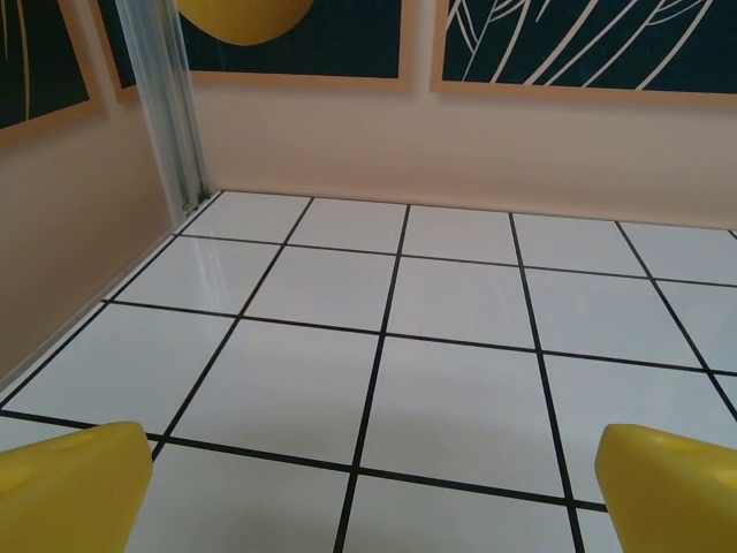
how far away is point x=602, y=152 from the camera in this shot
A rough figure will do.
Approximately 44 cm.
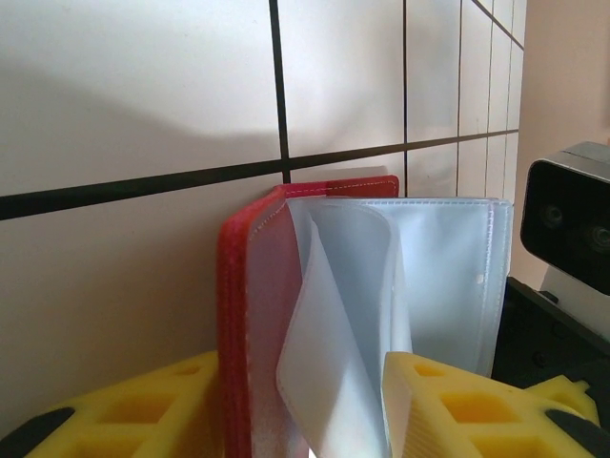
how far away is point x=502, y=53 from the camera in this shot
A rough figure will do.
Approximately 38 cm.
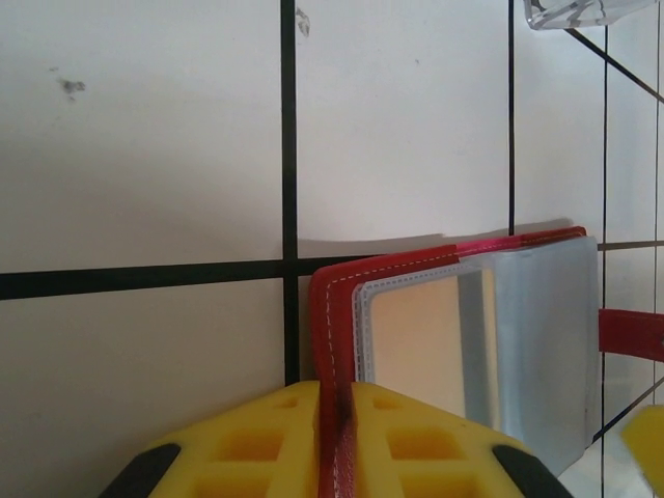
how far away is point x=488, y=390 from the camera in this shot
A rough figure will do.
Approximately 13 cm.
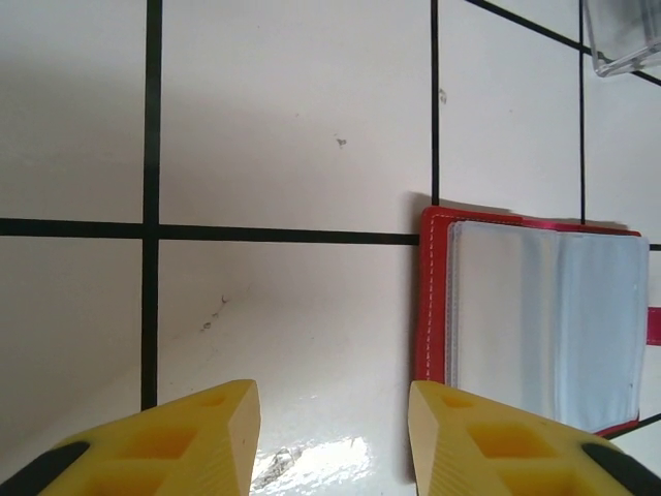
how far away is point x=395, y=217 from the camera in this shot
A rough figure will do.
Approximately 15 cm.
